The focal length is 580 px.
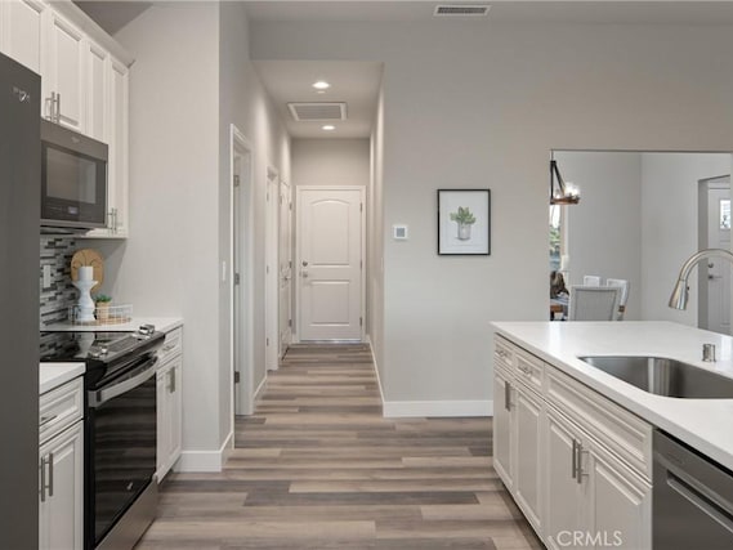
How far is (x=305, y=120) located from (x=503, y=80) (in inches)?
105

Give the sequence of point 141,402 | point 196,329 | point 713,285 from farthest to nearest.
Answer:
1. point 713,285
2. point 196,329
3. point 141,402

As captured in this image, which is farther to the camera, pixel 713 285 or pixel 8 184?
pixel 713 285

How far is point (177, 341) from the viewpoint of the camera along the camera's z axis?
3144mm

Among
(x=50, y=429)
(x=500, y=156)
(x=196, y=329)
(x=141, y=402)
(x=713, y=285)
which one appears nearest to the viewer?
(x=50, y=429)

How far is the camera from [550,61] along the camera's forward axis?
4.38 meters

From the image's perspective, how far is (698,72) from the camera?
445 centimetres

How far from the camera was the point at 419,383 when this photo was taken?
4.44m

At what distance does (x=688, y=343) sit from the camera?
2.39 metres

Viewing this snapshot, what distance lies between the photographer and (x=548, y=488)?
216 cm

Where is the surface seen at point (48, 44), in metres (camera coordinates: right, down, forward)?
(-1.33, -0.97, 2.41)

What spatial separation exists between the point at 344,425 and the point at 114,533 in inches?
84.2

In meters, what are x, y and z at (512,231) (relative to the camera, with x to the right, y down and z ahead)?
(1.11, -0.33, 4.42)

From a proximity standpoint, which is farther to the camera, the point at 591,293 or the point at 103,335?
the point at 591,293

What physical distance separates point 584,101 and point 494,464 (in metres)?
2.84

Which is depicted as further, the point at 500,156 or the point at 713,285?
the point at 713,285

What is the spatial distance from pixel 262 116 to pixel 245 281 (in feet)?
4.93

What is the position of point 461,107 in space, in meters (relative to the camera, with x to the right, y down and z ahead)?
(0.72, -1.26, 4.37)

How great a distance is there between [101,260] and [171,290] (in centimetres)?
41

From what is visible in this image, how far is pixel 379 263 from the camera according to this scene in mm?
5080

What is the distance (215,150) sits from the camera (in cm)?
325

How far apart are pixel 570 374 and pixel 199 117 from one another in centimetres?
241

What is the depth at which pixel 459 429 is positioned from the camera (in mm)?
4071
